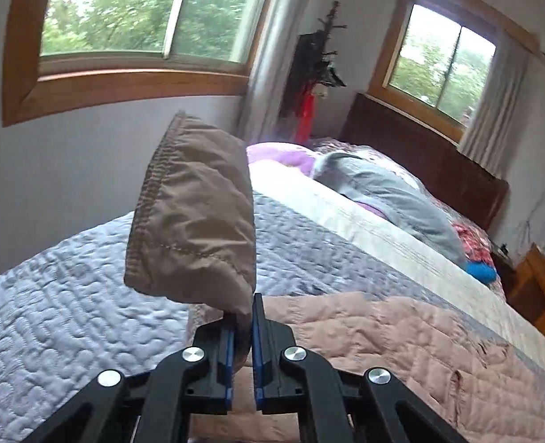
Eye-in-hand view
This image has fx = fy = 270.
How much greater is the camera distance to the spot at pixel (386, 158) than to the spot at pixel (313, 22)? I'd say 0.51 m.
Compute the depth of the spot at pixel (329, 316) in camera coordinates. Estimated at 0.29 m.
Is the spot at pixel (85, 225) less than 2 m away from where the picture was taken? (Y/N) Y
Estimate how far from the lens the spot at pixel (150, 226) is. Looks like 0.08 m.
